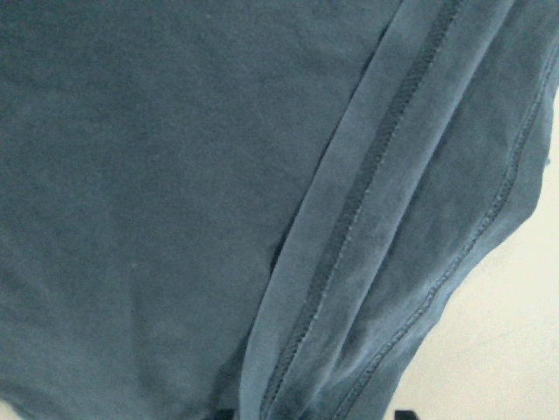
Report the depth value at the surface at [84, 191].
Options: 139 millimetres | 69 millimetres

139 millimetres

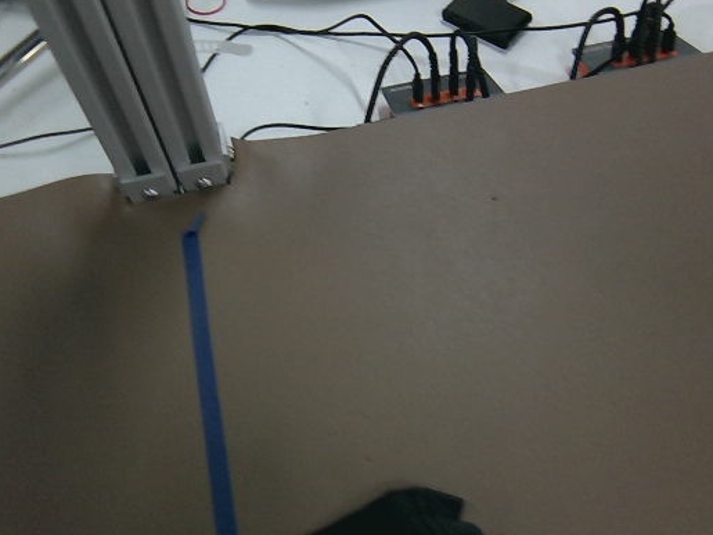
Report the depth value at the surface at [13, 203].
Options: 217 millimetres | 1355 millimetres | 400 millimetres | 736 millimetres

400 millimetres

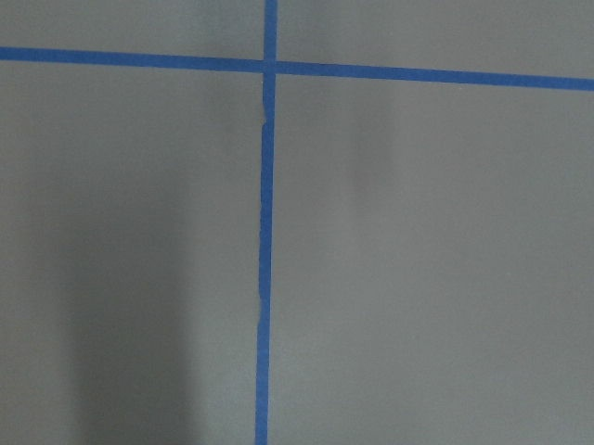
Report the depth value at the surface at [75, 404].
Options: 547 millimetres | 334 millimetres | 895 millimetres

334 millimetres

